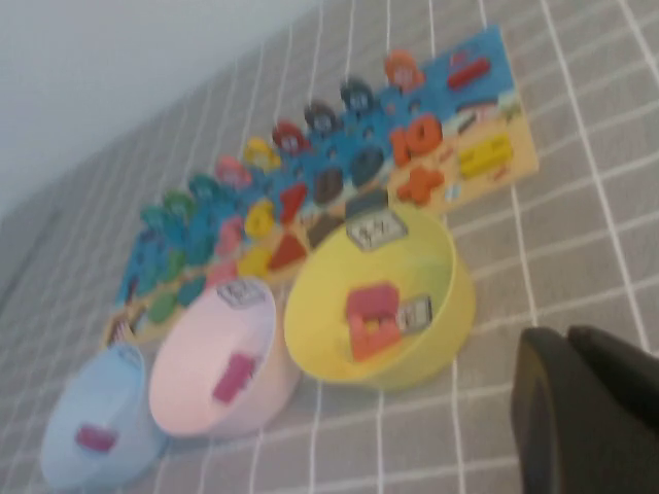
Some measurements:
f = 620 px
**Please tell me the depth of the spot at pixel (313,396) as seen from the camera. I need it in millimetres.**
Approximately 400 mm

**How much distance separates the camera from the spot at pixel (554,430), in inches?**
Approximately 3.2 in

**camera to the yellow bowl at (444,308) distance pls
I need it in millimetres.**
Approximately 311 mm

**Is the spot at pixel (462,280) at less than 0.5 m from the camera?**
Yes

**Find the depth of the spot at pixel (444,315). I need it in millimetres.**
Approximately 314 mm

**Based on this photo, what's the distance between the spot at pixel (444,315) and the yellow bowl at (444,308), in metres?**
Approximately 0.005 m

